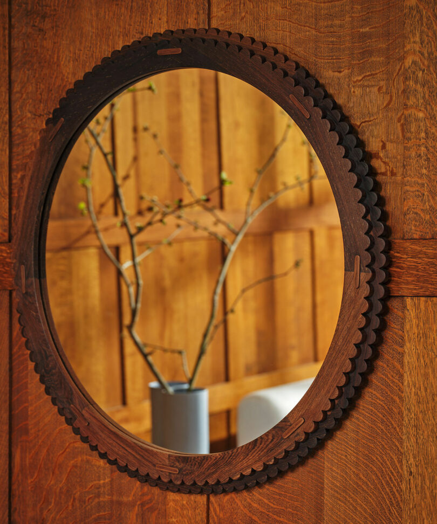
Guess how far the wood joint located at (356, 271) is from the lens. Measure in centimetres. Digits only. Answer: 156.5
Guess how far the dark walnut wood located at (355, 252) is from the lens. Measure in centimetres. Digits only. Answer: 156.7
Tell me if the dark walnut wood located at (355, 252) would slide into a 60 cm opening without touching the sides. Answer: No.
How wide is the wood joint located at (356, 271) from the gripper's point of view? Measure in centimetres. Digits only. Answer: 1.1
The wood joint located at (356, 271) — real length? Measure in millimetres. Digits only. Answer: 51
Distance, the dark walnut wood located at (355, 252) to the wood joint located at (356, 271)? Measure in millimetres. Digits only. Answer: 30
